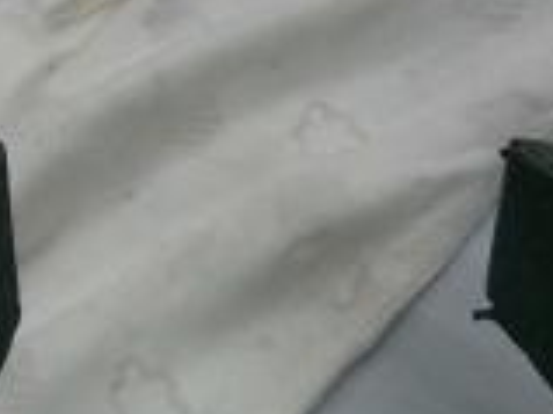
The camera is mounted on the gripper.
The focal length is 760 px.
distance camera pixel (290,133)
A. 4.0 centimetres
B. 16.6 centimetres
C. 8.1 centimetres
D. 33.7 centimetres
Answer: B. 16.6 centimetres
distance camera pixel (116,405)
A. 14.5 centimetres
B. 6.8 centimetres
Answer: A. 14.5 centimetres
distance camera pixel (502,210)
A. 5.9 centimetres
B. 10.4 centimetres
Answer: B. 10.4 centimetres
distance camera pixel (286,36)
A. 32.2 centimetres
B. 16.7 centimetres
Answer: B. 16.7 centimetres
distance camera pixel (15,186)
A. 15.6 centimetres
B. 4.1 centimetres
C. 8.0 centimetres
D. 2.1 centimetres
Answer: A. 15.6 centimetres
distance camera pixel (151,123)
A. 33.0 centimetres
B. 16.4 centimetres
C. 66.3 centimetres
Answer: B. 16.4 centimetres
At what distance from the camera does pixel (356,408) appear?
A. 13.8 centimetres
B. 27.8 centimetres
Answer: A. 13.8 centimetres
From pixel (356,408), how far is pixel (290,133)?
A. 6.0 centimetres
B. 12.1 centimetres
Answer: A. 6.0 centimetres
